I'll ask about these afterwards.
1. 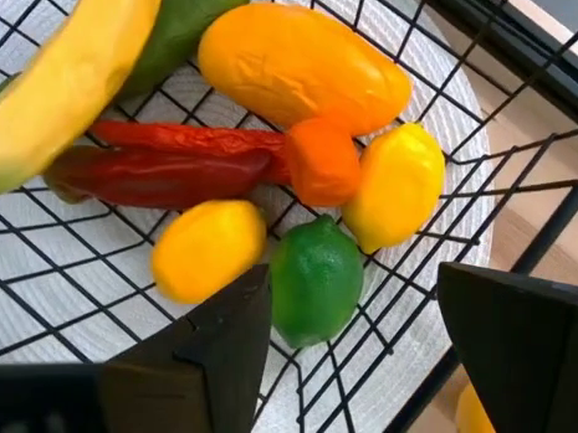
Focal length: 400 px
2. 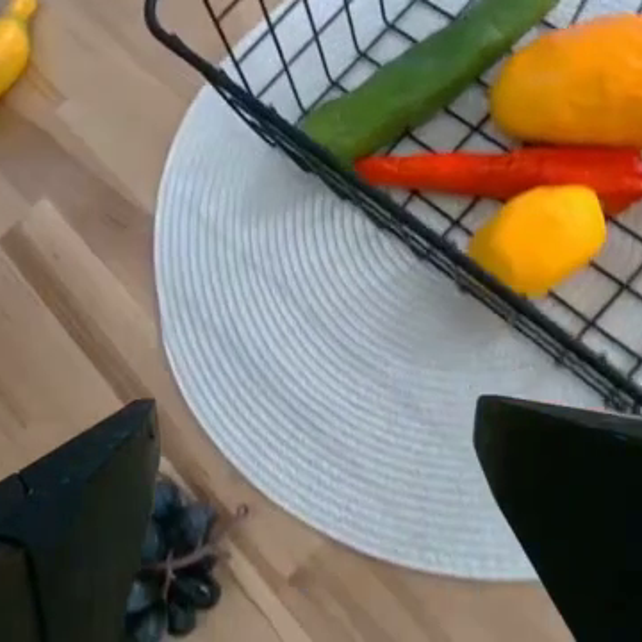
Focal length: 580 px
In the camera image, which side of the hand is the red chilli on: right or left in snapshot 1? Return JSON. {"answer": "left"}
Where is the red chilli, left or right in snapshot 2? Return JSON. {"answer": "right"}
